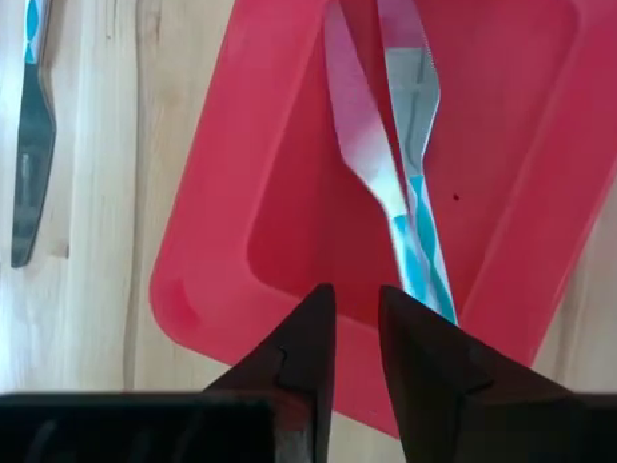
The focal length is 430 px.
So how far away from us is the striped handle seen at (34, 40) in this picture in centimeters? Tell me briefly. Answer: Roughly 22.0 cm from the viewpoint.
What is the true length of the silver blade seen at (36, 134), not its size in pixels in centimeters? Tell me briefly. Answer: I make the silver blade seen at (36, 134) about 9.9 cm.
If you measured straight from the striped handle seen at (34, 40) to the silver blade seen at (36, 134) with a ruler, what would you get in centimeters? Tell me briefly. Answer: It comes to 4.7 cm.
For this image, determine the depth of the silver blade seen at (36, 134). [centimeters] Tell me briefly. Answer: That's 22.7 cm.
